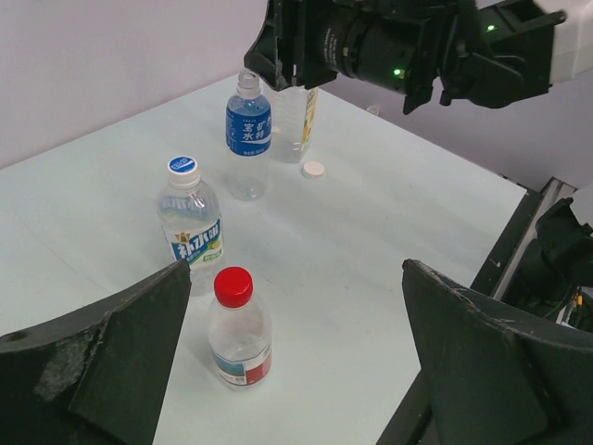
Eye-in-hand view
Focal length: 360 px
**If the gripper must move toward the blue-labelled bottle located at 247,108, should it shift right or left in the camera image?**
left

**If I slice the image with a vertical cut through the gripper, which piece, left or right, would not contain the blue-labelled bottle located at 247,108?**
right

